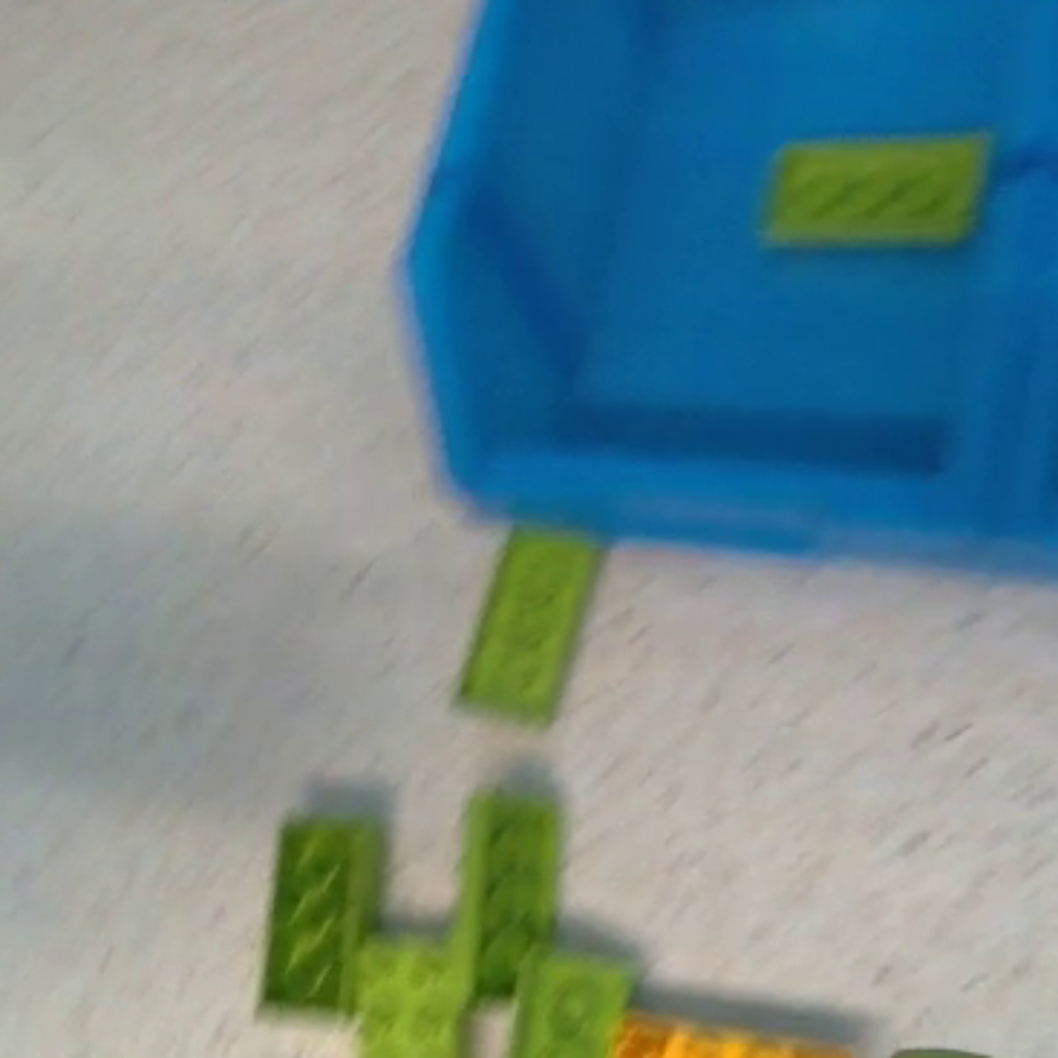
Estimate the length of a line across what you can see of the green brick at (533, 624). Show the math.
Physical size ~ 3.5 cm
Edge pixels: (482, 609), (579, 639)
Size in pixels = sqrt((579 - 482)**2 + (639 - 609)**2) = 102 px
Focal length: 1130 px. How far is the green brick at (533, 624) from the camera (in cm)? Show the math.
Distance from the camera = focal length * physical size / size in pixels = 1130 * 3.5 / 102 = 38.8 cm
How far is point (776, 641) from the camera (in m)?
0.350
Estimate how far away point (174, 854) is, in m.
0.411
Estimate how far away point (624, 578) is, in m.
0.374
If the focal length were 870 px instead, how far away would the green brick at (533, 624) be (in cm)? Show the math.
Distance from the camera = focal length * physical size / size in pixels = 870 * 3.5 / 102 = 29.9 cm
